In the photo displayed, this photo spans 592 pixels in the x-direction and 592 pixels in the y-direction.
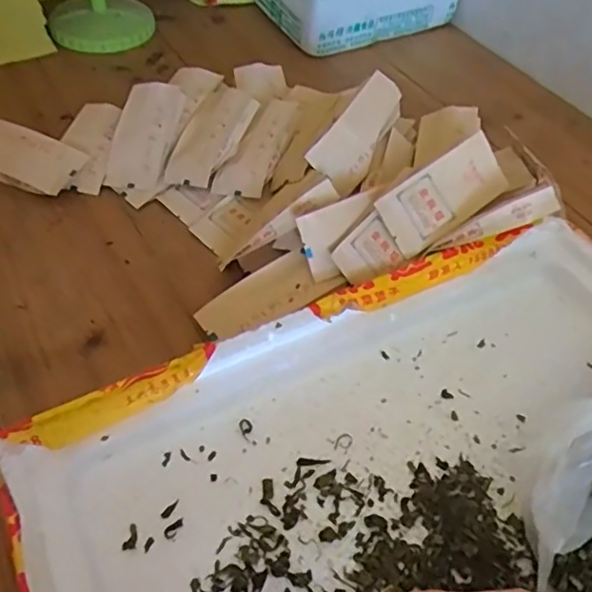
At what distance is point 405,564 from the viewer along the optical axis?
1.129ft

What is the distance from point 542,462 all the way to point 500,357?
0.401ft

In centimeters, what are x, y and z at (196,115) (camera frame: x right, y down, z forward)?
(-9.5, -17.2, 57.7)

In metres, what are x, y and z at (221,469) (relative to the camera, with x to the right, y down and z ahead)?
(-0.046, 0.108, 0.376)

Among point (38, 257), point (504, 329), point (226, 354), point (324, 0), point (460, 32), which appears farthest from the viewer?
point (460, 32)

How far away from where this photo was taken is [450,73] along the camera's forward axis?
0.748m

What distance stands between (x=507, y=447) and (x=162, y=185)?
36.8 centimetres

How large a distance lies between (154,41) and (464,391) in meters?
0.584

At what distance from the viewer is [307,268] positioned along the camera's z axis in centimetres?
46.4

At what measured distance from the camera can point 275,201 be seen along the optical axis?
19.76 inches

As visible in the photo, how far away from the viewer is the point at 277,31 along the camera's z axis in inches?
30.71

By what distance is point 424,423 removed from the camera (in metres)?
0.404

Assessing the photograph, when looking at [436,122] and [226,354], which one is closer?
[226,354]

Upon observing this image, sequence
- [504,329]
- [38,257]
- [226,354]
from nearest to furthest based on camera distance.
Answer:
1. [226,354]
2. [504,329]
3. [38,257]

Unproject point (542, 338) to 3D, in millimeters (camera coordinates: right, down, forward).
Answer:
(182, 31, 446)

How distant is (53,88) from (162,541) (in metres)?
0.525

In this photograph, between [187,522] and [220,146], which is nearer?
[187,522]

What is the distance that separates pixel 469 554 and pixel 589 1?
1.934ft

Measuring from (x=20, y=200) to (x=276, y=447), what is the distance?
0.349 meters

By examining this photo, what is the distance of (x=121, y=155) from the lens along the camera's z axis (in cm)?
56.9

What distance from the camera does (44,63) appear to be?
0.707 meters

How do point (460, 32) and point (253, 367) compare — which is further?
point (460, 32)

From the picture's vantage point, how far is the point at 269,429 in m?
0.395
